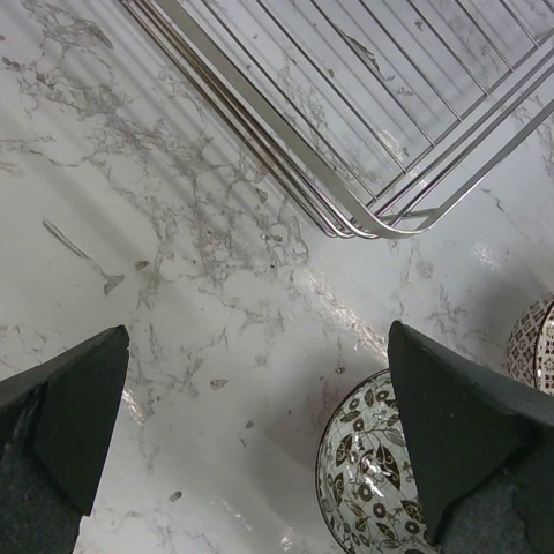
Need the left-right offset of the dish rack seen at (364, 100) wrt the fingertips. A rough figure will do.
right 3 in
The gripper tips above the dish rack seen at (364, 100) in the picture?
no
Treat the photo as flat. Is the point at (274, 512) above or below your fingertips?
below
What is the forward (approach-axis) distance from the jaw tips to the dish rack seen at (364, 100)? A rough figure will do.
9 in
